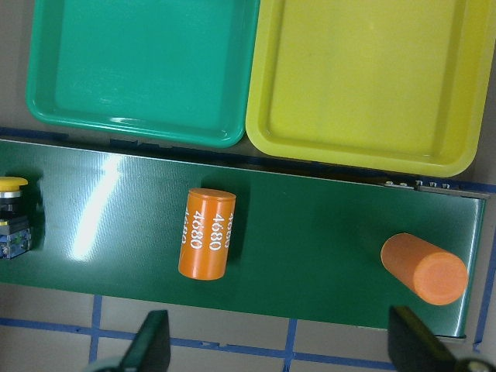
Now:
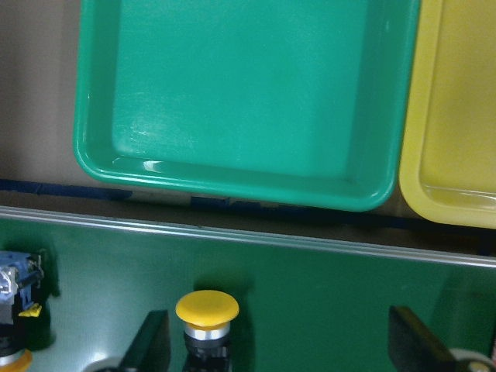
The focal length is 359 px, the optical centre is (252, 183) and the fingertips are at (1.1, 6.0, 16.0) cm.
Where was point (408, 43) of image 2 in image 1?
[252, 35]
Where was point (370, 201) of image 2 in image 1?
[228, 141]
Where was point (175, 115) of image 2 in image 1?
[101, 81]
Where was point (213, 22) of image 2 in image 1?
[129, 17]
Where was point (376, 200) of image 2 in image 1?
[232, 140]
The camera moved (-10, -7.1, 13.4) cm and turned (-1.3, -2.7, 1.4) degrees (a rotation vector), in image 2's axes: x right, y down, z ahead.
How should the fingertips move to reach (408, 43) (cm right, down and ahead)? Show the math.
Same point in image 1: (252, 35)
Lens distortion: small
With the camera's turn undone = (252, 35) rotated by (1.3, 2.7, -1.4) degrees = (265, 25)
Parallax in x = 265 - 408 = -143 px
Pixels from centre = 265 - 252 = 13 px
Depth = (focal length * move right - pixels from centre * move ahead) / parallax = (359 * (-10) - 13 * 13.4) / (-143) = (-3590 - 174.2) / (-143) = -3764.2 / (-143) = 26.3 cm
Right of the camera = (x - centre x) * depth / focal length = (408 - 252) * 26.3 / 359 = 11.4 cm
Down from the camera = (y - centre y) * depth / focal length = (43 - 183) * 26.3 / 359 = -10.3 cm
Offset = (right, down, depth) - fingertips = (11.4, -10.3, 26.3) - (1.1, 6.0, 16.0) = (10.3, -16.3, 10.3) cm
If I closed now, would that point be between the fingertips? no
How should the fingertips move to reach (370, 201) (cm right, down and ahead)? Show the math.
Same point in image 1: (228, 141)
Lens distortion: small
With the camera's turn undone = (228, 141) rotated by (1.3, 2.7, -1.4) degrees = (244, 133)
Parallax in x = 244 - 370 = -126 px
Pixels from centre = 244 - 252 = -8 px
Depth = (focal length * move right - pixels from centre * move ahead) / parallax = (359 * (-10) - (-8) * 13.4) / (-126) = (-3590 - (-107.2)) / (-126) = -3482.8 / (-126) = 27.6 cm
Right of the camera = (x - centre x) * depth / focal length = (370 - 252) * 27.6 / 359 = 9.1 cm
Down from the camera = (y - centre y) * depth / focal length = (201 - 183) * 27.6 / 359 = 1.4 cm
Offset = (right, down, depth) - fingertips = (9.1, 1.4, 27.6) - (1.1, 6.0, 16.0) = (8.0, -4.6, 11.6) cm
If I closed now, would that point be between the fingertips? no
